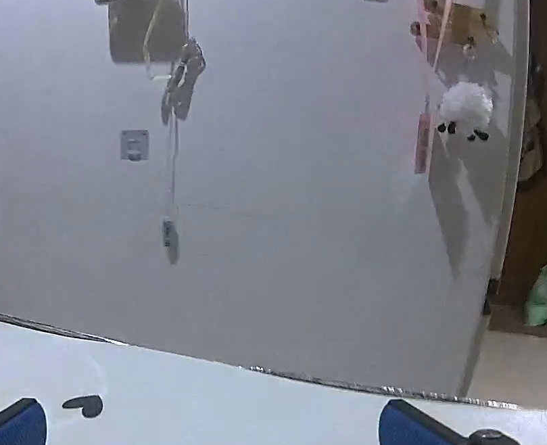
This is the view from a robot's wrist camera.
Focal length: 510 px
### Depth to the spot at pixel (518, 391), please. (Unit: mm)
~1892 millimeters

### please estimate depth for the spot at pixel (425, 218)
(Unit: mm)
~845 millimeters

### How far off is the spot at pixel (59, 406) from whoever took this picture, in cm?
~29.3 centimeters

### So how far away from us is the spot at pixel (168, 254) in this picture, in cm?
~93.1 centimeters

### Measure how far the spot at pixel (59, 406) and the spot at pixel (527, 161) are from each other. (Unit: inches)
~118.0 inches

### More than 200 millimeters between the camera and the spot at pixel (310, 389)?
yes

